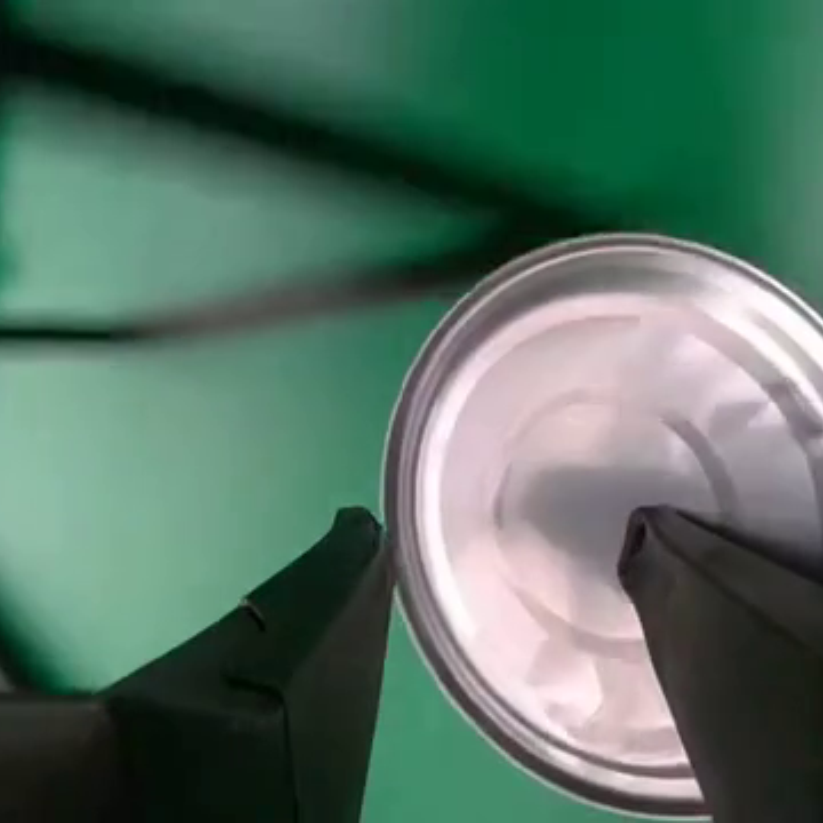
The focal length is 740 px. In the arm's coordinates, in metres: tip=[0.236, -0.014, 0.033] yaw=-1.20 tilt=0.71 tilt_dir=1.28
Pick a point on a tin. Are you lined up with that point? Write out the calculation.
Tin: at (565, 469)
Going straight down, the gripper lands at: (521, 546)
Error right in the picture ≈ 0.008 m
Error up in the picture ≈ 0.012 m
Picture right, in the arm's axes = (cos(yaw), sin(yaw)) = (cos(-1.20), sin(-1.20)) = (0.362, -0.932)
Picture up, in the arm's axes = (-sin(yaw), cos(yaw)) = (0.932, 0.362)
Move = error right × picture right + error up × picture up = 0.008 × (0.362, -0.932) + 0.012 × (0.932, 0.362) = (0.014, -0.003) m
New position = tip + move = (0.236, -0.014) + (0.014, -0.003) = (0.250, -0.017) m
Distance to move = √(0.014² + (-0.003)²) = 0.014 m
Lined up (within 0.02 m)? 0.014 < 0.02, so yes
